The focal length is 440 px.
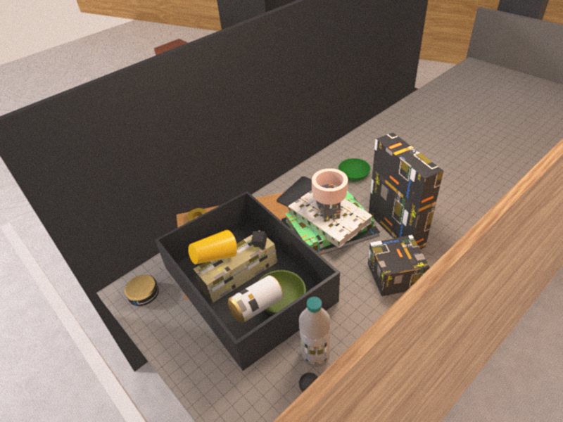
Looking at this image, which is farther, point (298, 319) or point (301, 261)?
point (301, 261)

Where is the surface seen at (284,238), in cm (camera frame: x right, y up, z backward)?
(0.9, -7.7, -121.5)

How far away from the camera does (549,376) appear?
5.888 ft

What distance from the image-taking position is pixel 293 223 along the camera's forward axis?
1.29m

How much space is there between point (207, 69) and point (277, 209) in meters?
0.52

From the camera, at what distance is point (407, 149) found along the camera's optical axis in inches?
44.46

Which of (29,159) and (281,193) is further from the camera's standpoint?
(281,193)

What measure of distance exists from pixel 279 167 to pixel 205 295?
901 millimetres

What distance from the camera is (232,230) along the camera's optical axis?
4.382ft

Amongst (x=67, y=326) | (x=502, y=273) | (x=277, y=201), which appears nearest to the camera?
(x=67, y=326)

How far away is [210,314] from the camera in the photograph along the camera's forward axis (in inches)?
39.71

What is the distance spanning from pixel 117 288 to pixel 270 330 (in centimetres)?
48.7

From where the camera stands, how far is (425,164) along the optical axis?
1.08m

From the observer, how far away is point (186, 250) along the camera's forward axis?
1.26 metres

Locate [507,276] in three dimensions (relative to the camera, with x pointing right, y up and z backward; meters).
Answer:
(0.553, -0.159, -1.071)

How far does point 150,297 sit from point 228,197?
2.367 feet

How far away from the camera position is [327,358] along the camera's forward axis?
100.8 centimetres
